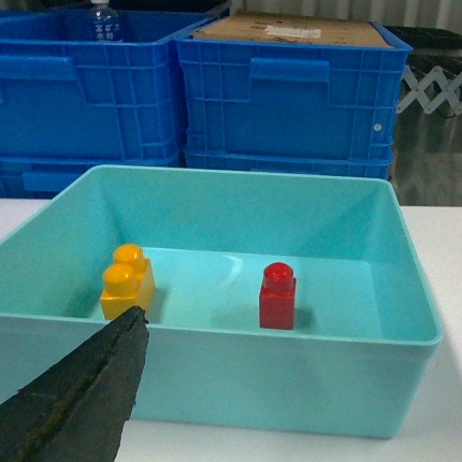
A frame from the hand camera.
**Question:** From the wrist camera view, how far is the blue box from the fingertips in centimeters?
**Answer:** 17.3 centimeters

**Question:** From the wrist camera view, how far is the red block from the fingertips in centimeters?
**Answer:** 26.5 centimeters

